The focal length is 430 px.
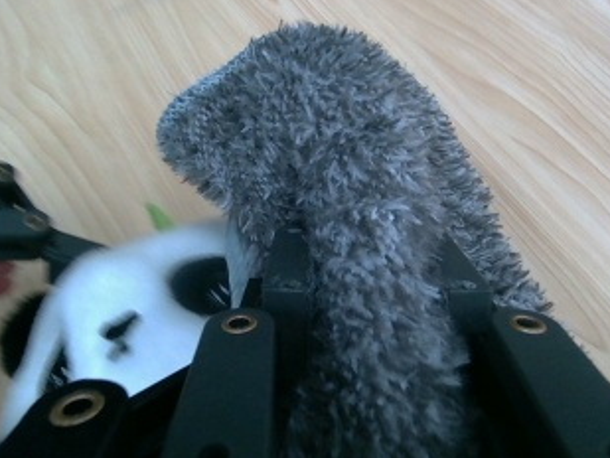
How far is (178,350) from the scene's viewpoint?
9.1 cm

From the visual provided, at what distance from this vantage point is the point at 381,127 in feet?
0.303

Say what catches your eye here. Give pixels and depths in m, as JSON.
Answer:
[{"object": "grey shaggy cloth", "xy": [370, 239], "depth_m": 0.081}]

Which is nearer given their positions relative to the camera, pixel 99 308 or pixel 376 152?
pixel 376 152

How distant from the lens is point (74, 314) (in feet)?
0.374

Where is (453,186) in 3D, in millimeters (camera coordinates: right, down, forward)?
(40, -12, 115)

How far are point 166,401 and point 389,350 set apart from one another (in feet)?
0.120

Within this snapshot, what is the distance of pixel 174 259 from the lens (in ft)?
0.387

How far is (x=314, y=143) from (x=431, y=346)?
4.8 cm

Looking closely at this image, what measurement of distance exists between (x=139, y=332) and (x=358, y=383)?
6.0 cm

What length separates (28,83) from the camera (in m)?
0.274

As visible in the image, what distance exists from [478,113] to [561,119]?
0.046 metres

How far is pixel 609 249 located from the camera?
0.673ft

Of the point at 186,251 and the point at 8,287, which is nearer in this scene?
the point at 186,251

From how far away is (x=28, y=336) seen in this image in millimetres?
152

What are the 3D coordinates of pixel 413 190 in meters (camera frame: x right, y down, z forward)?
(0.022, -0.008, 0.086)

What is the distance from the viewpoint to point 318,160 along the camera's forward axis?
9.1 cm

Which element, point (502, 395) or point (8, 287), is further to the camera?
point (8, 287)
